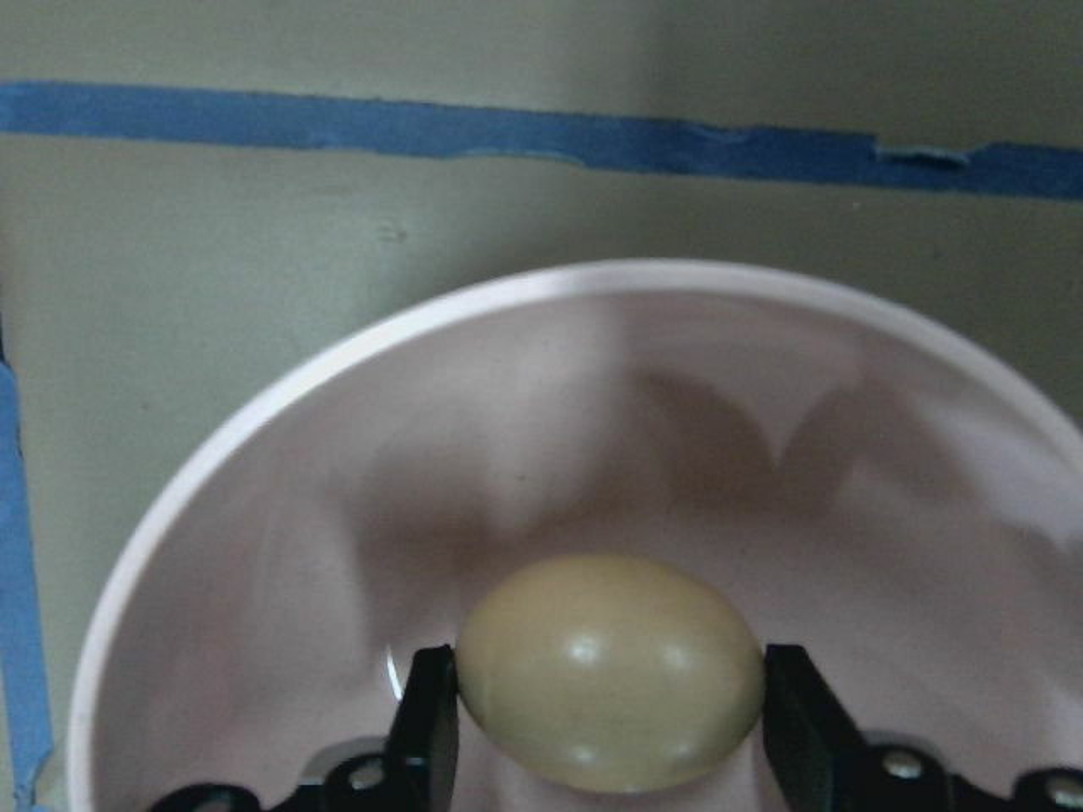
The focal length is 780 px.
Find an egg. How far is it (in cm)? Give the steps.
Position in the image: (611, 672)
Edge pixels: (459, 673), (762, 673)
Size in pixels = 762 - 459 = 303 px
Real size ≈ 5.4 cm
Depth = focal length * real size / size in pixels = 780 * 5.4 / 303 = 13.9 cm
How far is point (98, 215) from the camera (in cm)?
15.2
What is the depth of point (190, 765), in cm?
12.3
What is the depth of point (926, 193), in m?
0.155
